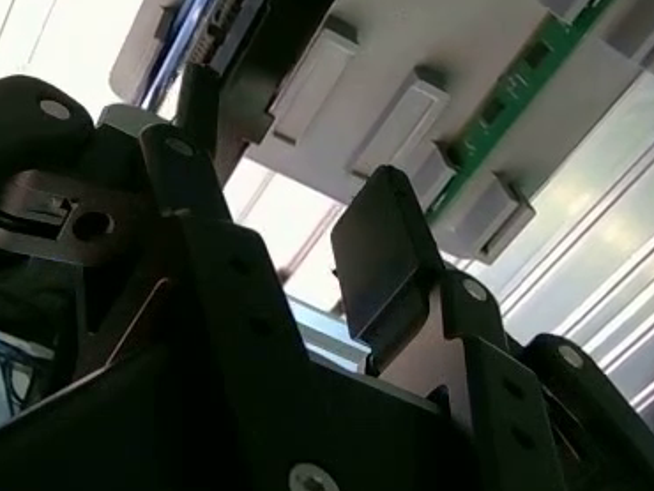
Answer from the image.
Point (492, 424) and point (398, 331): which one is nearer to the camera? point (492, 424)
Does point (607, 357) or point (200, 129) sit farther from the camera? point (607, 357)
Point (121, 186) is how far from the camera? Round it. 0.11 metres
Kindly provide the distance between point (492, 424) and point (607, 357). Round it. 0.37 metres
